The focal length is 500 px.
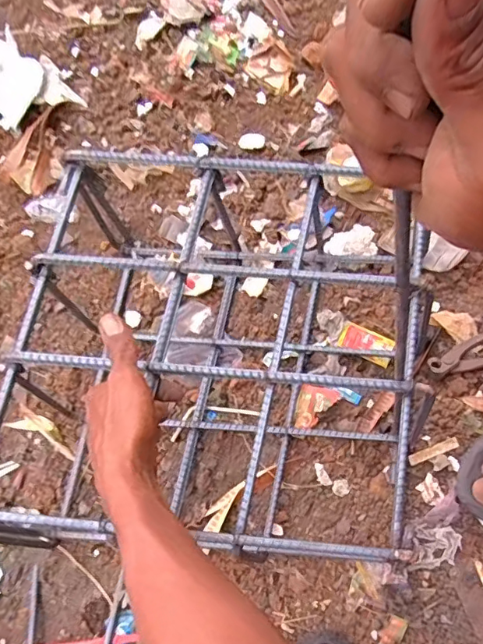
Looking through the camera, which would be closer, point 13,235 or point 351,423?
point 351,423

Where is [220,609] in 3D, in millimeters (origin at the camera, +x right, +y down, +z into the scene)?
(-12, 163, 263)

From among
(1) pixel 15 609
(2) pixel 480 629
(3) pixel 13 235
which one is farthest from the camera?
(3) pixel 13 235

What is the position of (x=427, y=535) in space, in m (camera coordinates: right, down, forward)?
(0.208, 0.241, 0.502)

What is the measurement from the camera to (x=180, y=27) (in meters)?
0.905

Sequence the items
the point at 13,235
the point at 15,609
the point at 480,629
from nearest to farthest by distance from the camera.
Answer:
the point at 480,629, the point at 15,609, the point at 13,235

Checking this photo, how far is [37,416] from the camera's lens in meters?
0.646

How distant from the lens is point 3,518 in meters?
0.432

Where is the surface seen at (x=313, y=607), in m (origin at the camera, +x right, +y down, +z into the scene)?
(0.078, 0.319, 0.501)

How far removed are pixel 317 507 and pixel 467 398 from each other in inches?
8.92

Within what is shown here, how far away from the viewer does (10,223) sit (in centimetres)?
77.4

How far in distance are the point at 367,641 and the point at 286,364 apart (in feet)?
1.125

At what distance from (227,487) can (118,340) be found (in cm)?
23.6

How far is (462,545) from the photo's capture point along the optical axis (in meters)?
0.489

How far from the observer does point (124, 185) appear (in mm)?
778

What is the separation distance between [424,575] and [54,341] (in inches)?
20.97

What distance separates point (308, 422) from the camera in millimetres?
590

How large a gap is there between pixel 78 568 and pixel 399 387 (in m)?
0.417

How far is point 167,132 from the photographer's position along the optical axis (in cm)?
80.9

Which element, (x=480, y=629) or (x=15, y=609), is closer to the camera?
(x=480, y=629)

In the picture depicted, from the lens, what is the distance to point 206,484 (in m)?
0.576

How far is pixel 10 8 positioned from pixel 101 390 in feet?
2.589
